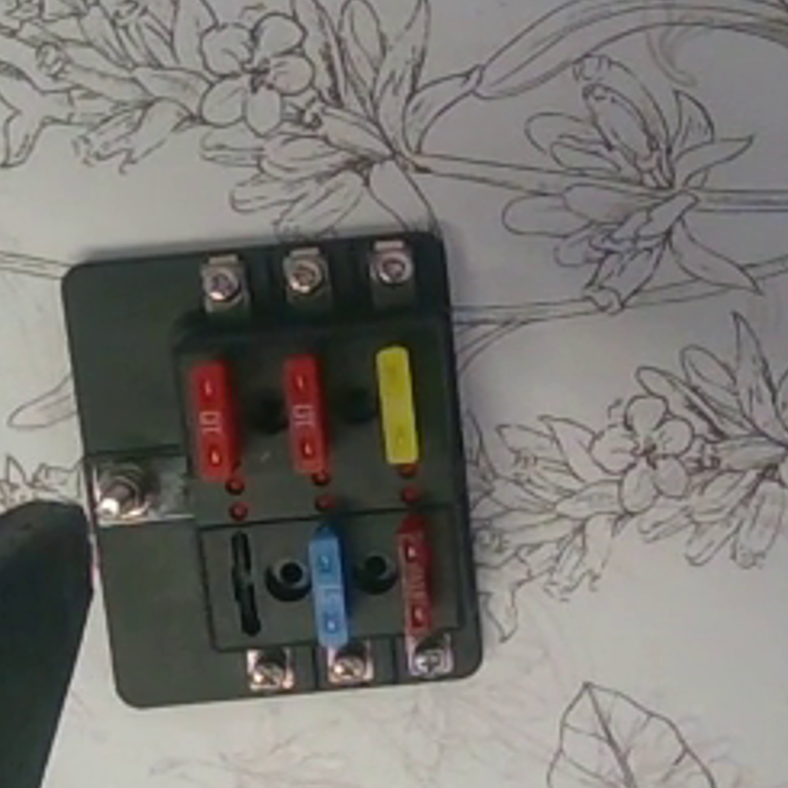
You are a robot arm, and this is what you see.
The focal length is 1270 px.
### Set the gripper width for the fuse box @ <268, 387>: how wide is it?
About 7.1 cm.

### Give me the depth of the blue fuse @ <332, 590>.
About 21.4 cm.

